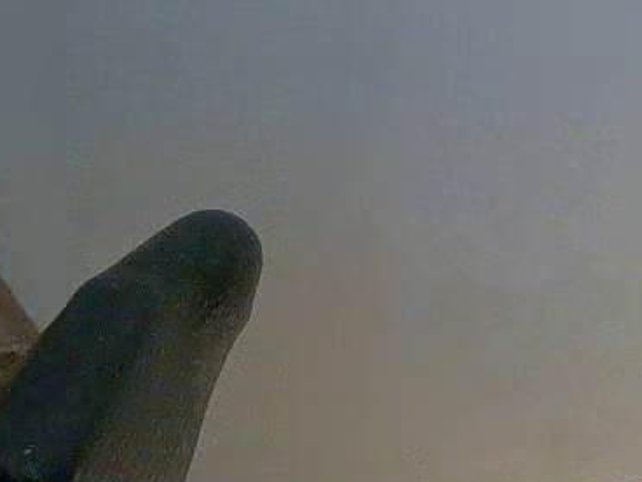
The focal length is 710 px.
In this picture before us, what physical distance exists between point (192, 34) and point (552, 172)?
0.646ft

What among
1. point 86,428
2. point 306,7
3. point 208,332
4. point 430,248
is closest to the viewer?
point 86,428

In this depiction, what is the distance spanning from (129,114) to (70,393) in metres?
0.258

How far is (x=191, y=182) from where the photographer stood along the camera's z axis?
339mm

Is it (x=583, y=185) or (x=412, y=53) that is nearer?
(x=412, y=53)

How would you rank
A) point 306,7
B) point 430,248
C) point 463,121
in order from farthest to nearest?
point 430,248, point 463,121, point 306,7

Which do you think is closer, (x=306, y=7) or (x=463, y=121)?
(x=306, y=7)

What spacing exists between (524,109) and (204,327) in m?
0.279

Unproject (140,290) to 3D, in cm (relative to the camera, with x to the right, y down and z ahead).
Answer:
(-1.9, 0.5, 7.9)

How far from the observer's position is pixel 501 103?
0.327 m

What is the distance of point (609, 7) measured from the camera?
0.962 ft

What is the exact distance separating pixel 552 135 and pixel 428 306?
0.141 m

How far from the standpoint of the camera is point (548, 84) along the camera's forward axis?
322mm

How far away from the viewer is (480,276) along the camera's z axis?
0.424m

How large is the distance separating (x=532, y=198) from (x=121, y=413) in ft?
1.120

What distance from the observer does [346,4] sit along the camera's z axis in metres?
0.279

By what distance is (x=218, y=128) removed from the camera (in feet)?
1.041

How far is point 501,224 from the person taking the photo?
1.281 feet

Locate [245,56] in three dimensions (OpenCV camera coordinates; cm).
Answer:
(-3.1, -7.5, 29.3)

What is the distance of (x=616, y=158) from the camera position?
364 millimetres

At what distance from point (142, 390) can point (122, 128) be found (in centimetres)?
25.9

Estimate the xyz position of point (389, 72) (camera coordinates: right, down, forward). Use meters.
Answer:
(0.030, -0.074, 0.306)

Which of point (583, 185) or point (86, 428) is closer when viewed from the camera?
point (86, 428)
